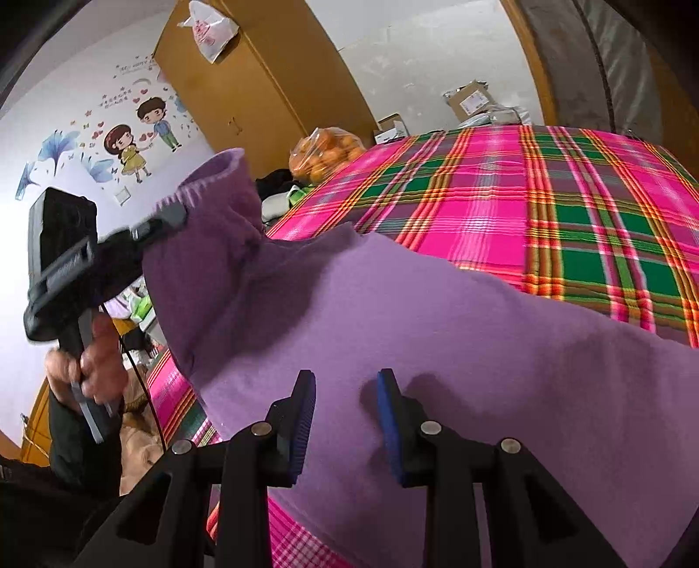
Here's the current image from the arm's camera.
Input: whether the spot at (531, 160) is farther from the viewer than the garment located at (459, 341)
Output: yes
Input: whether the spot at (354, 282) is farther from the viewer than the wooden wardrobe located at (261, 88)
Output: no
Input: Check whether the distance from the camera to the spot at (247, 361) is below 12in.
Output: yes
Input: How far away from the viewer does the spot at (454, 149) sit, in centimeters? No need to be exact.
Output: 39cm
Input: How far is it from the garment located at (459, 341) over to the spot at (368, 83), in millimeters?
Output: 1608mm
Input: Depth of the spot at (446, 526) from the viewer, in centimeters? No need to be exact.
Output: 4cm
